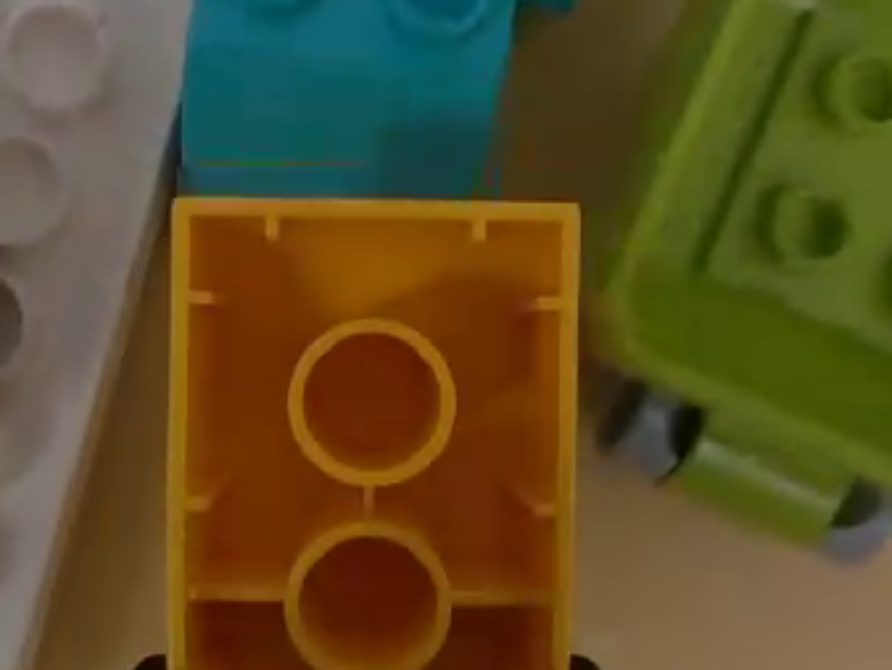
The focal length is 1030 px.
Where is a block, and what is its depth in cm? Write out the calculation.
Position in the image: (368, 460)
Opposite edges: (170, 582), (569, 587)
Size in pixels = sqrt((569 - 170)^2 + (587 - 582)^2) = 399 px
Actual size ≈ 3.2 cm
Depth = focal length * actual size / size in pixels = 1030 * 3.2 / 399 = 8.3 cm
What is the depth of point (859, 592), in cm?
13.2
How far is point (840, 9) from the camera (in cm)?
10.1
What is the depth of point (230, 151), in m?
0.110
